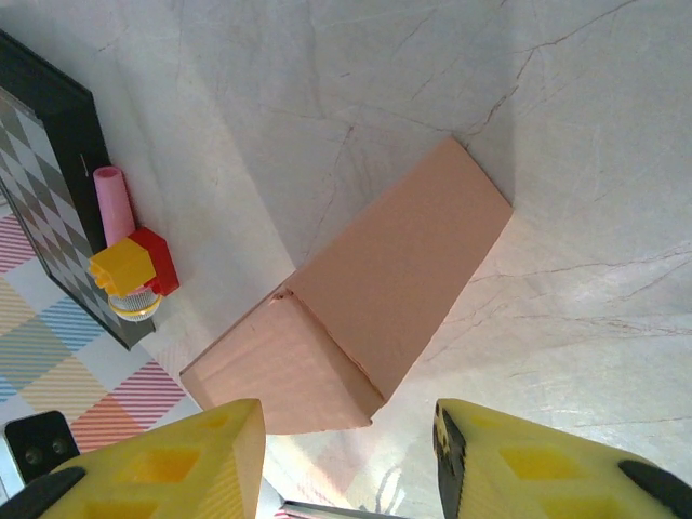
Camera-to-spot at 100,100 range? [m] Around 0.319 metres.
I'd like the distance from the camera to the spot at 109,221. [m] Around 0.379 metres.
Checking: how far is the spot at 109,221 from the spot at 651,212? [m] Around 0.393 metres.
